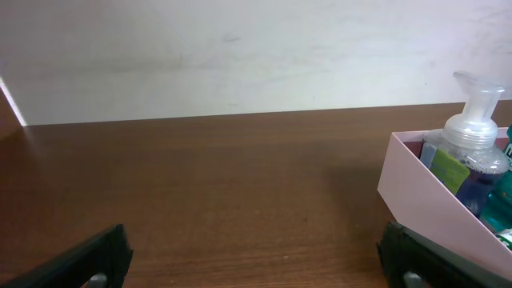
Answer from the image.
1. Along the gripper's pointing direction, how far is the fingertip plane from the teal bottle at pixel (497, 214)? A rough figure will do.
6 in
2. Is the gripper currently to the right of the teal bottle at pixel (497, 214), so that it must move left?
no
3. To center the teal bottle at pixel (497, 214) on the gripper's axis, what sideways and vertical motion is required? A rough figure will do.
right by 11 in, down by 5 in
